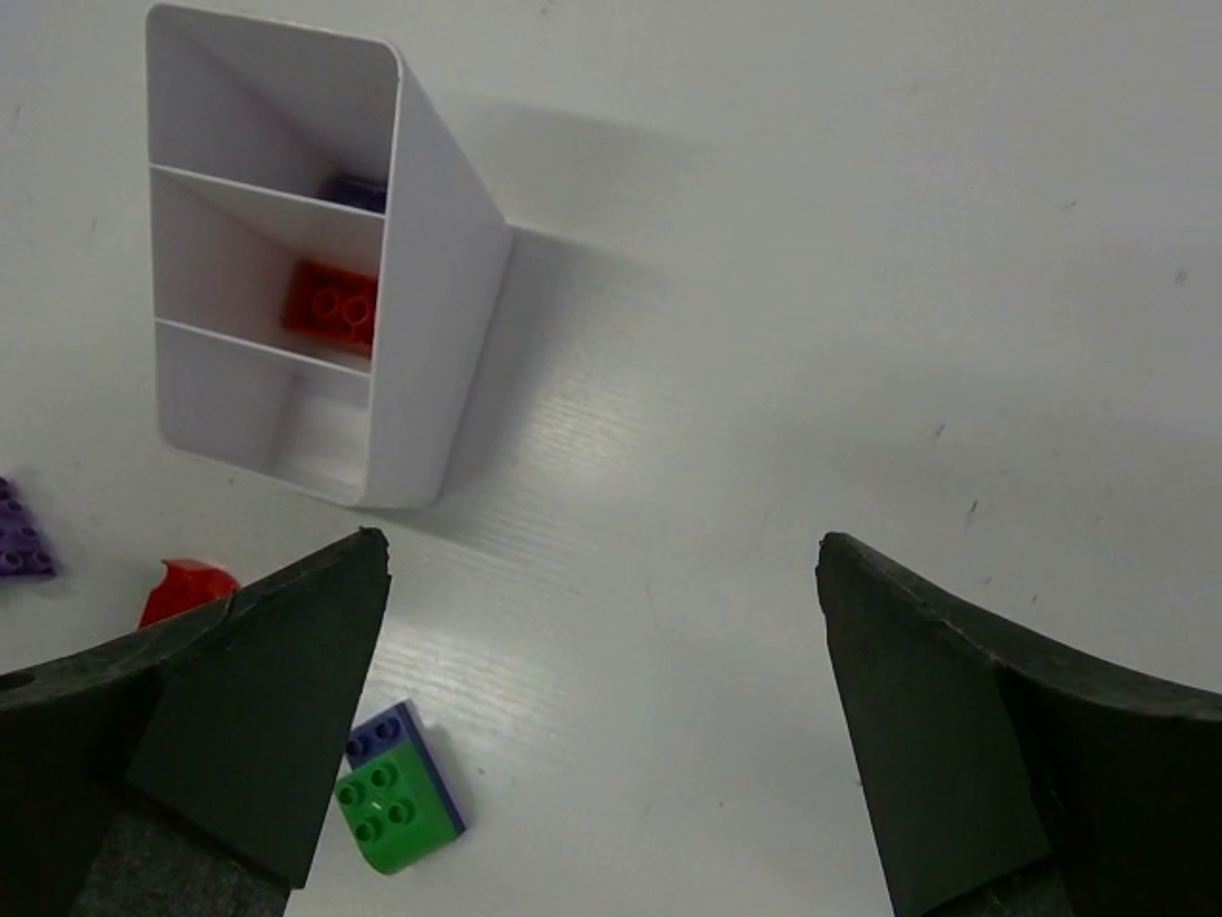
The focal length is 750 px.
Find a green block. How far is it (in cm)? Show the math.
Pixel: (392, 807)
Edges: (369, 763), (420, 857)
Size in the image = sqrt((420 - 369)**2 + (857 - 763)**2) = 107 px
Real size ~ 4.5 cm
Depth = focal length * real size / size in the image = 750 * 4.5 / 107 = 31.5 cm
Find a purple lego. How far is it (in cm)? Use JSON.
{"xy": [23, 554], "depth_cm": 36.3}
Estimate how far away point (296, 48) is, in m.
0.245
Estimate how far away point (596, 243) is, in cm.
35.3
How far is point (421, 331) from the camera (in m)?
0.284
